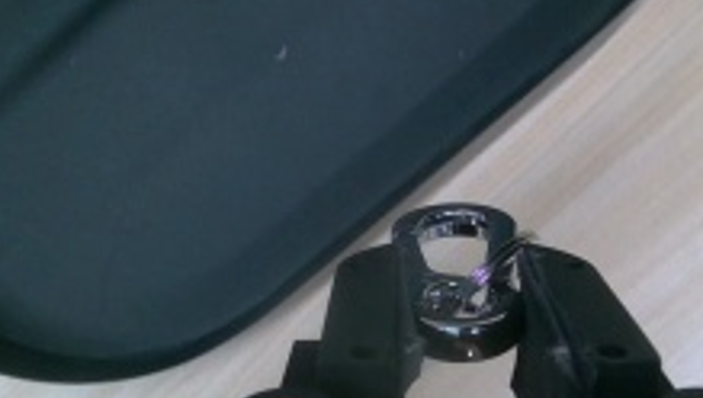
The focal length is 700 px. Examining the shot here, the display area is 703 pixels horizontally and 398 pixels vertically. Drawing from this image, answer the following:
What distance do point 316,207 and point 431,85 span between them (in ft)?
0.181

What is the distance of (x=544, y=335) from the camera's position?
0.089 meters

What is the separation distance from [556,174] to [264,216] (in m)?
0.099

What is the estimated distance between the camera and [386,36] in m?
0.232

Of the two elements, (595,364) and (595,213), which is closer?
(595,364)

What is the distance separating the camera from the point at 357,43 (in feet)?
0.759

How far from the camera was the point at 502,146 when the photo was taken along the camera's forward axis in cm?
23.4

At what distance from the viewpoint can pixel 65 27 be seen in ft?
0.745

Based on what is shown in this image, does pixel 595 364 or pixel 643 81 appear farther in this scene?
pixel 643 81

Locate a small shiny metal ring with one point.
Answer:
(454,335)

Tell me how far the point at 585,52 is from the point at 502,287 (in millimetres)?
154

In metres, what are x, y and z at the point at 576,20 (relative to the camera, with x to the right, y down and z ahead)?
(0.076, -0.060, 0.235)

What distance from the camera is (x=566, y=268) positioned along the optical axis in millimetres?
97

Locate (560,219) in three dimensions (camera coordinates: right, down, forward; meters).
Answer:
(0.072, 0.007, 0.235)

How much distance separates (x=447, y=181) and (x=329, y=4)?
0.225 feet

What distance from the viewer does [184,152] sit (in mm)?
229

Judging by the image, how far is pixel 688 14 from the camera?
0.781 feet
